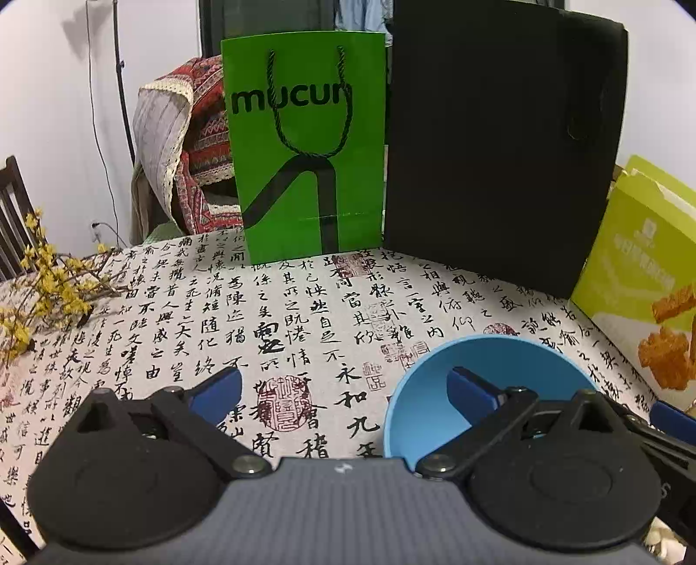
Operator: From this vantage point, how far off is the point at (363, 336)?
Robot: approximately 30.6 cm
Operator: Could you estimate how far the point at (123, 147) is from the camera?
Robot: approximately 124.1 cm
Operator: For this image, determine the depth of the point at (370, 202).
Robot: approximately 38.9 cm
